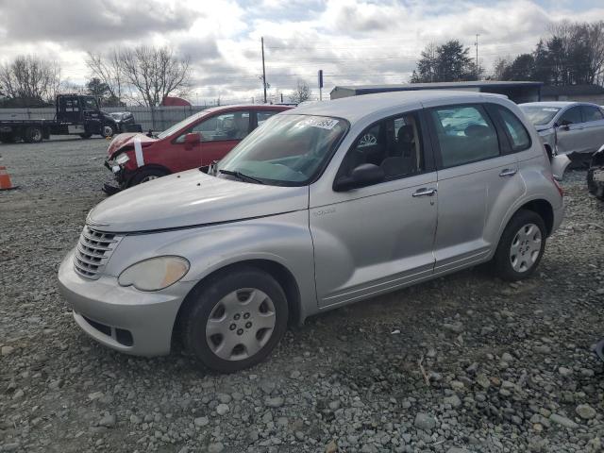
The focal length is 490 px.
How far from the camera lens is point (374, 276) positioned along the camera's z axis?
3.57 metres

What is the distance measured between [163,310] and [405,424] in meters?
1.51

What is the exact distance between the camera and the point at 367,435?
262cm

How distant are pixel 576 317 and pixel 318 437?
245cm

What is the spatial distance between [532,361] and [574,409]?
19.4 inches

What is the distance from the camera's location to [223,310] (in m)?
3.03

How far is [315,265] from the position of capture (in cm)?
328

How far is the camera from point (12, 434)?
8.72 ft

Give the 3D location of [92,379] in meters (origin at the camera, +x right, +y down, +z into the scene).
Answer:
(-1.35, 0.99, 3.15)

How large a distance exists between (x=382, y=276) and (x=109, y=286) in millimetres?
1875

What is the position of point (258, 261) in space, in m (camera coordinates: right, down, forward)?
(-0.28, 0.23, 3.14)

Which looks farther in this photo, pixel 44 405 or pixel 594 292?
pixel 594 292

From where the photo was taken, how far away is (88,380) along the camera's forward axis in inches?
124

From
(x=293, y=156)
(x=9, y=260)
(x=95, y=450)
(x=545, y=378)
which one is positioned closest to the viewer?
(x=95, y=450)

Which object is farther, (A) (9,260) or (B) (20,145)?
(B) (20,145)

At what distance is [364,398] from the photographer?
9.57ft

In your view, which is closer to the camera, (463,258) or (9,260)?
(463,258)

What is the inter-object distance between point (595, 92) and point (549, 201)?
68193 mm

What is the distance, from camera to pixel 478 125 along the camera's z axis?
4.18 metres

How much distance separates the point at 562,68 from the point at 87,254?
74.6 m

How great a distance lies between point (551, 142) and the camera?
10125 millimetres

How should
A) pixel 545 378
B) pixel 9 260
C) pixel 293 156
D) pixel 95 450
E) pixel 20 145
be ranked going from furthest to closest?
pixel 20 145 → pixel 9 260 → pixel 293 156 → pixel 545 378 → pixel 95 450

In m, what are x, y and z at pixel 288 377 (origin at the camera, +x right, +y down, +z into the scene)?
(-0.09, 0.97, 3.16)
